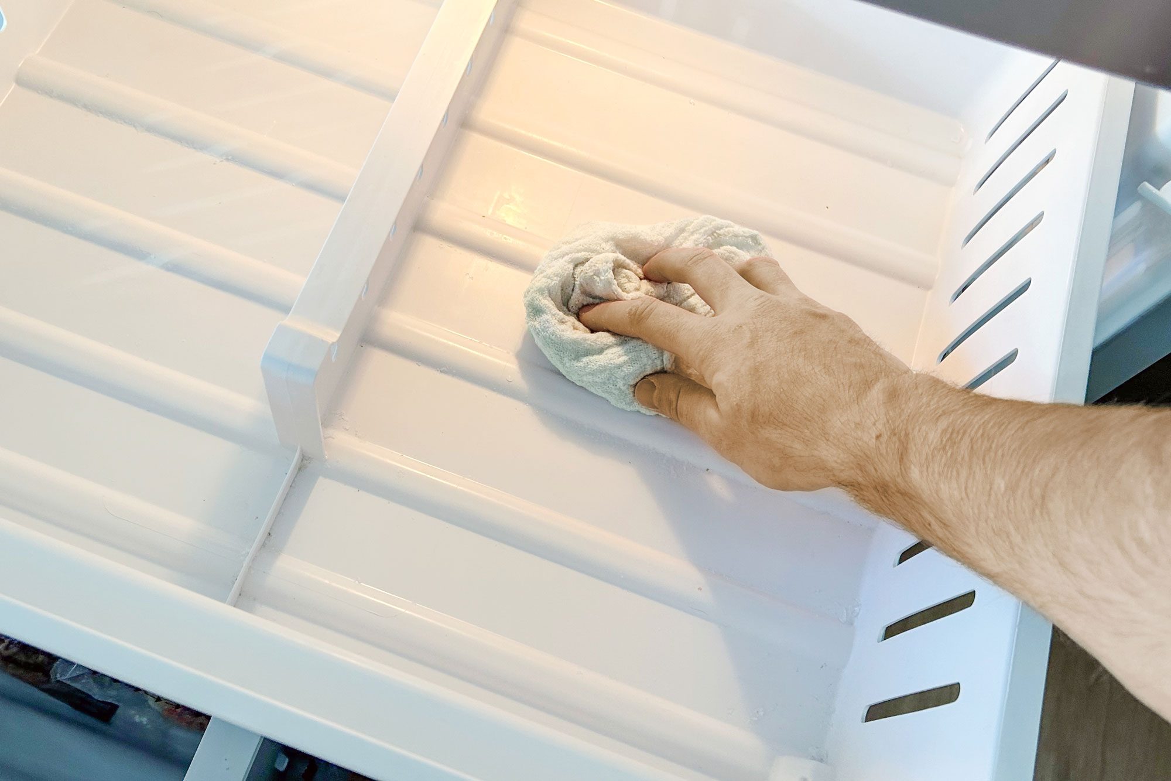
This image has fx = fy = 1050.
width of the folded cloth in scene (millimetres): 123
